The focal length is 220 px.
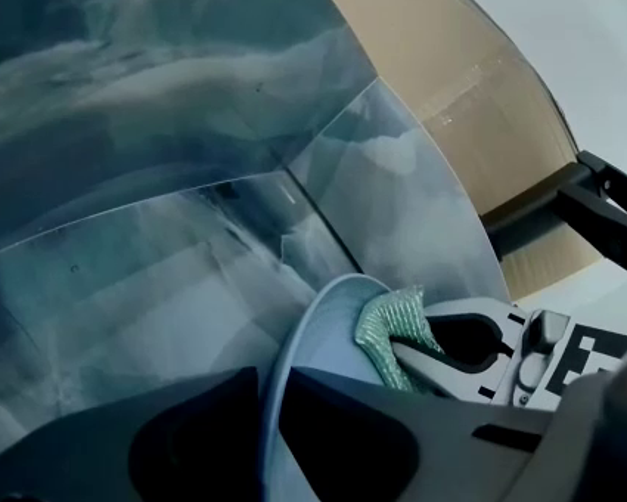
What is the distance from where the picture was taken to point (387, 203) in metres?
0.21

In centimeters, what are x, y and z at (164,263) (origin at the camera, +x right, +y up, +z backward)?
(-6.9, -0.5, -8.9)

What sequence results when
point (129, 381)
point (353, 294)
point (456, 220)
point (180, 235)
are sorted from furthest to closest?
point (456, 220)
point (353, 294)
point (180, 235)
point (129, 381)

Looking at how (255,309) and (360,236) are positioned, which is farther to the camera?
(360,236)

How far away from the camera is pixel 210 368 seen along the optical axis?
84mm

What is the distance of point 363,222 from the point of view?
22.6 centimetres

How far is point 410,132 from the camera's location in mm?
176

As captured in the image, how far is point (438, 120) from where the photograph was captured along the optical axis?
267mm

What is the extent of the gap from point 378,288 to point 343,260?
0.208 feet

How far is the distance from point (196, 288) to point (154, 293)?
0.85 inches

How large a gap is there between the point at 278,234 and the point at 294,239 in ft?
0.06

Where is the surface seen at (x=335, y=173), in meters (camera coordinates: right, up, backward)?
(0.023, 0.075, -0.216)

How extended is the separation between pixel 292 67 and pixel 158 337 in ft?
0.44

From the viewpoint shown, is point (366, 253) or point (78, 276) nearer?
point (78, 276)

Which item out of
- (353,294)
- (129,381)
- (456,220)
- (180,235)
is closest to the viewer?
(129,381)

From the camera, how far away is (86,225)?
64 millimetres

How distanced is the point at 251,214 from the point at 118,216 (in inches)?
3.55

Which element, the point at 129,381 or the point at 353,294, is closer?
the point at 129,381

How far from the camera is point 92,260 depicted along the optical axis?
6.2 centimetres

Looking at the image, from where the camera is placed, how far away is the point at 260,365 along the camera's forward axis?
0.10 m

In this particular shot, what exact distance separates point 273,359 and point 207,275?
2.35 inches

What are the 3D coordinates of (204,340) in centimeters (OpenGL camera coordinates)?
(-4.8, -4.1, -8.8)

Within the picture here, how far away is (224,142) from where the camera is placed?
0.11 meters
